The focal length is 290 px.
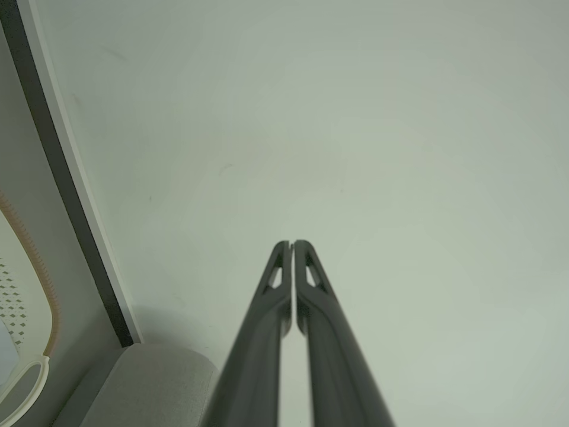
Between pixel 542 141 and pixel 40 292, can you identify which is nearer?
pixel 40 292

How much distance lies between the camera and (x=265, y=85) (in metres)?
0.529

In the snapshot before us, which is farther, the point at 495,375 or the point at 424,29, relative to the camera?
the point at 495,375

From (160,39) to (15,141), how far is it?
0.328 metres

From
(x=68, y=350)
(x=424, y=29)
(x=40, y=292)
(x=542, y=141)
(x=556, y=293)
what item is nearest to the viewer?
(x=40, y=292)

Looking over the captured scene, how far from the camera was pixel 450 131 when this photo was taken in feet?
1.834

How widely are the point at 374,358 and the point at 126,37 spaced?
0.983 metres

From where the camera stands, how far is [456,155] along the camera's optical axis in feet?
1.900

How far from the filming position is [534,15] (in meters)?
0.470

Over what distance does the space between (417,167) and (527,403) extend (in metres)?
0.992

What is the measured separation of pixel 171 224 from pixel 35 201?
0.854ft

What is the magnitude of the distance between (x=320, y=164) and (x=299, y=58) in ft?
0.641

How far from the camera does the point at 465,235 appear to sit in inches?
25.91

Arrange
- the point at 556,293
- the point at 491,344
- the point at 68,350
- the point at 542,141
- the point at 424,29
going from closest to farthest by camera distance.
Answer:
the point at 424,29
the point at 542,141
the point at 68,350
the point at 556,293
the point at 491,344

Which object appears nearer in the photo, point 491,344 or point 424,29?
point 424,29

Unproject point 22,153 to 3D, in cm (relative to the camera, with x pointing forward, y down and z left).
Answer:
(53.2, -11.3, 49.3)

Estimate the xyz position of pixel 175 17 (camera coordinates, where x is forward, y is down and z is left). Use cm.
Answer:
(48.4, -32.6, 18.0)

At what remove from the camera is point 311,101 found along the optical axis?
21.23 inches

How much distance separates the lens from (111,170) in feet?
1.989

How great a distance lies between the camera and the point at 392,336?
0.804 metres

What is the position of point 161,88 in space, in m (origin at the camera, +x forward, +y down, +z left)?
(0.534, -0.228, 0.224)

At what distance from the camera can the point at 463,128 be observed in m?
0.556

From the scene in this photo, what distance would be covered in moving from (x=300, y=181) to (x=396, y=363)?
0.660 m
